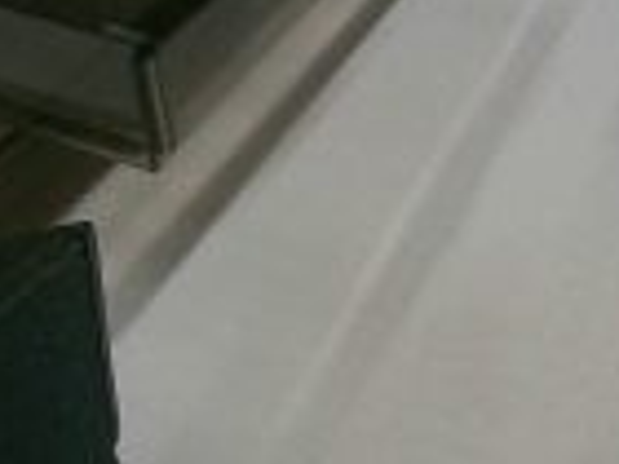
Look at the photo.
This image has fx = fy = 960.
Which one is less deep in the scene, the point at (599, 417) or the point at (320, 280)?
The point at (599, 417).

Is the point at (254, 130) more remote from the camera than the point at (382, 320)? (yes/no)
Yes.

What depth would a depth sensor at the camera report for the point at (546, 130) in cm?
Approximately 32.0 centimeters.

Let me know the depth of the point at (488, 329). (in cm)
Approximately 26.1 centimeters.

What distance separates the point at (373, 161) from the camera in cm?
Approximately 31.6 centimeters.

